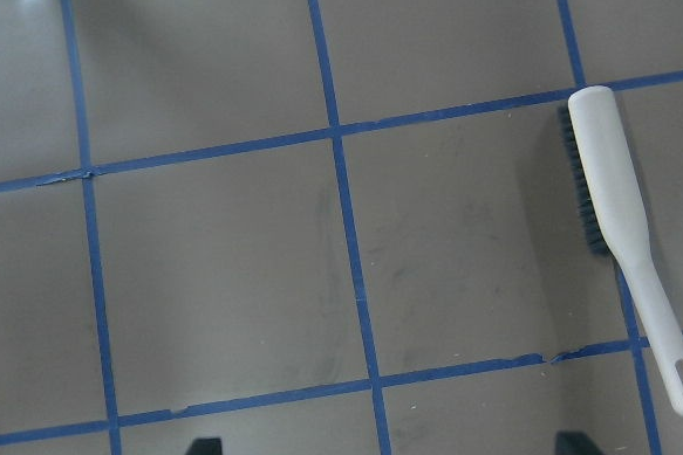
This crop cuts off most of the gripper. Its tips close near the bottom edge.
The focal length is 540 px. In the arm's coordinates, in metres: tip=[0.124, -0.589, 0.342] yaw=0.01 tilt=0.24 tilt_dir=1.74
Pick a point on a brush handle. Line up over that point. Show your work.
Brush handle: pixel (680, 376)
Spot straight below the gripper: (376, 367)
Error right in the image ≈ 0.233 m
Error up in the image ≈ -0.006 m
Image right, in the arm's axes = (cos(yaw), sin(yaw)) = (cos(0.01), sin(0.01)) = (1.000, 0.010)
Image up, in the arm's axes = (-sin(yaw), cos(yaw)) = (-0.010, 1.000)
Move = error right * image right + error up * image up = 0.233 * (1.000, 0.010) + (-0.006) * (-0.010, 1.000) = (0.233, -0.004) m
Target = tip + move = (0.124, -0.589) + (0.233, -0.004) = (0.357, -0.593) m
Length of the move = sqrt(0.233^2 + (-0.004)^2) = 0.233 m
Already lined up (within 0.02 m)? 0.233 >= 0.02, so no
